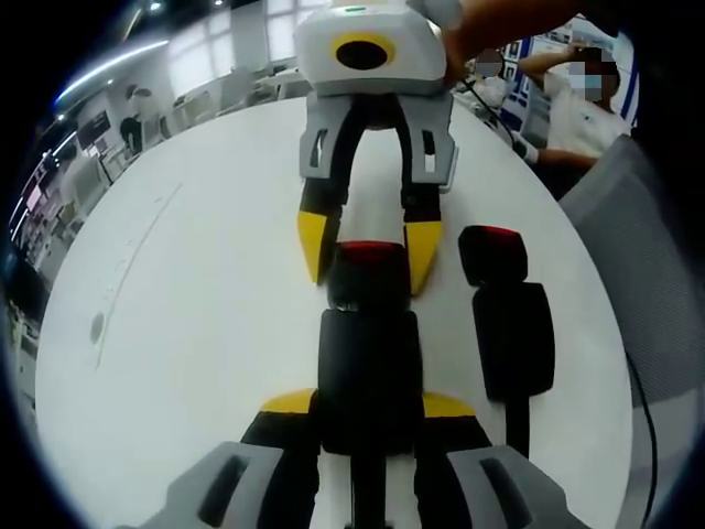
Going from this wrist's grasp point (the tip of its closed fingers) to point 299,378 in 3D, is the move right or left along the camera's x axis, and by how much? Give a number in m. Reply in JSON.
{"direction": "left", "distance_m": 0.042}

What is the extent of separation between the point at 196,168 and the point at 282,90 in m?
2.098

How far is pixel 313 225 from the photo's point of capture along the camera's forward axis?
14.7cm

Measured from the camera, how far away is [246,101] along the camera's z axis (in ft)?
5.717

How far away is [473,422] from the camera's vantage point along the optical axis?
0.074m

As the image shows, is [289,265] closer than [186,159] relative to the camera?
Yes

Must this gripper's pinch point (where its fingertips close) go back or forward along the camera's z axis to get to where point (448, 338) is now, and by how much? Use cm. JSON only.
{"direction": "forward", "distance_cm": 3.0}

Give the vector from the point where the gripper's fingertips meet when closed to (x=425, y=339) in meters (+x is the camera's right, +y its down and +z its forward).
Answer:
(0.038, -0.023, 0.030)

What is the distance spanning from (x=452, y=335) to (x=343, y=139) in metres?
0.151

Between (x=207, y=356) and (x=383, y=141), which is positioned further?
(x=383, y=141)

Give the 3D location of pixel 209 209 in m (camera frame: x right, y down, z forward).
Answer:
(-0.179, -0.089, 0.224)

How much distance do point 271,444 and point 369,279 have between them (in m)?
0.104

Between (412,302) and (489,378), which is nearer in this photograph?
(489,378)

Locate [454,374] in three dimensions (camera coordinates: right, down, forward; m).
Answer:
(0.059, 0.057, 0.133)

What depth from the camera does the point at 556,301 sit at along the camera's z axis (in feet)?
0.516

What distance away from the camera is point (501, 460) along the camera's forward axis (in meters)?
0.048

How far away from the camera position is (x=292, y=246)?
188 mm

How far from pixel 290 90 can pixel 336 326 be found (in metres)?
2.712

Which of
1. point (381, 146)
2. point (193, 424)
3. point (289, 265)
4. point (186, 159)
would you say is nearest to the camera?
point (193, 424)

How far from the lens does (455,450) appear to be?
0.197ft

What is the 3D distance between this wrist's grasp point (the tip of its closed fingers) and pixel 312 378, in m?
0.038

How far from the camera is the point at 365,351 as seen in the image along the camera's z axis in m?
0.111

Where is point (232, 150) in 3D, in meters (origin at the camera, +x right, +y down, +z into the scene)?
(-0.226, -0.236, 0.314)

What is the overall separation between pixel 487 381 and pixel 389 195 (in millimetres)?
189

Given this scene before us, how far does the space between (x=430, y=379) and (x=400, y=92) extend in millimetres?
180

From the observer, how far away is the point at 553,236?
0.201 m

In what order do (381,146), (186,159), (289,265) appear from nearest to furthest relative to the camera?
(289,265) → (381,146) → (186,159)
